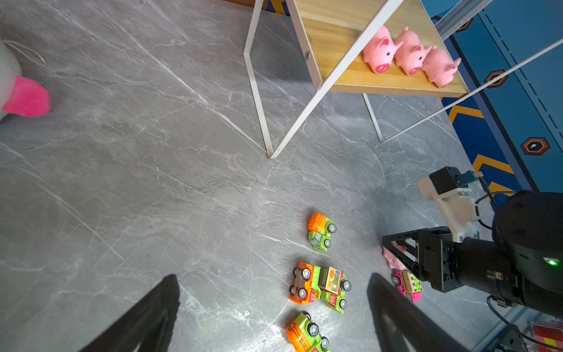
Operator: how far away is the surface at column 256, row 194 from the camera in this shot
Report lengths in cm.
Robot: That's 30.2 cm.
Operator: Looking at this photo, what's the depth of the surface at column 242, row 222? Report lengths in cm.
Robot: 28.2 cm.
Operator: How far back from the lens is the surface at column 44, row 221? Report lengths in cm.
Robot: About 20.6 cm.
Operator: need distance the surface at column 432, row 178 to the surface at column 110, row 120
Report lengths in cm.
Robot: ~44.6 cm
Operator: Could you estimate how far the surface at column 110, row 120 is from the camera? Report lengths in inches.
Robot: Depth: 10.2 in.
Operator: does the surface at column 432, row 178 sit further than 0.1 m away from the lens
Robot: Yes
